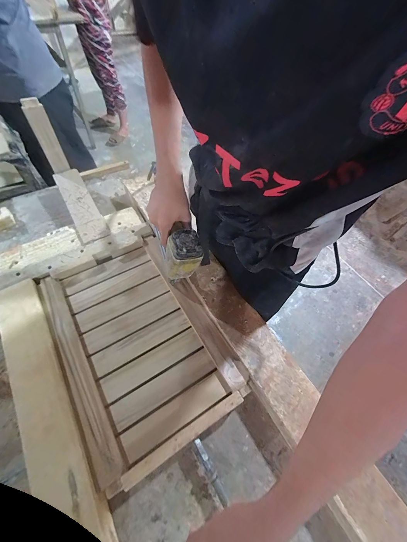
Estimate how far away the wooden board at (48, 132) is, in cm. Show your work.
Edge pixels: (27, 98), (64, 172)
Physical size ≈ 22.6 cm
Size in the image = √((64 − 27)² + (172 − 98)²) = 83 px
Focal length ≈ 230 px
Distance from the camera = focal length × physical size / size in the image = 230 × 22.6 / 83 = 62.6 cm
